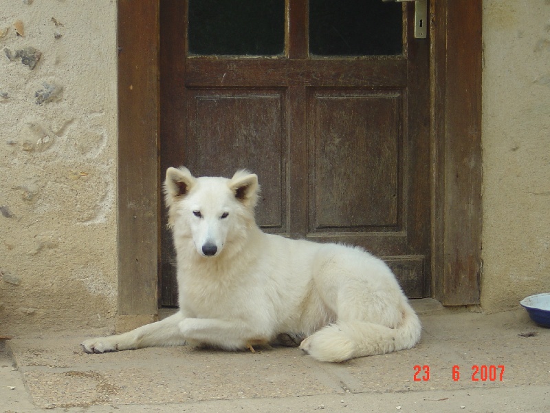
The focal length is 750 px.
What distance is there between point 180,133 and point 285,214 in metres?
0.94

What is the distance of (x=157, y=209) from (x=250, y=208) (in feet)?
2.44

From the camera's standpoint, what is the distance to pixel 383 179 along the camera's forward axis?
5430 millimetres

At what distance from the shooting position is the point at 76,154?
4.84 m

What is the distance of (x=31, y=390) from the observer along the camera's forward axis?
3.72 meters

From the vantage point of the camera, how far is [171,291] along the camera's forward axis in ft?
17.4

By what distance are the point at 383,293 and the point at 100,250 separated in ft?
6.05

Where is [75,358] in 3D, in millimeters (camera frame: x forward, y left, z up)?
(4402, 1162, -885)

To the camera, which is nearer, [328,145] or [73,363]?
[73,363]

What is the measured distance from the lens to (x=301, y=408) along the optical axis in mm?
3488

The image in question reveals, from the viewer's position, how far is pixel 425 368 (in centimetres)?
407

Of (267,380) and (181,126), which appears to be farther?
(181,126)

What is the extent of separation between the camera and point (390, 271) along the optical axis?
4.74m

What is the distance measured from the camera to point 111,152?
4.87 meters

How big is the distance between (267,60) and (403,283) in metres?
1.87

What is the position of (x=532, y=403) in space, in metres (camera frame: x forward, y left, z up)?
(3.55, -1.21, -0.93)

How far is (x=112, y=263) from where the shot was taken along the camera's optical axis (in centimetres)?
492

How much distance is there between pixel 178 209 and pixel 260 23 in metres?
1.58

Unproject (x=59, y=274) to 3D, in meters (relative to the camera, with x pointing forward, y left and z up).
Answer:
(4.87, 1.39, -0.44)

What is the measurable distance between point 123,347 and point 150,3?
2.17 meters
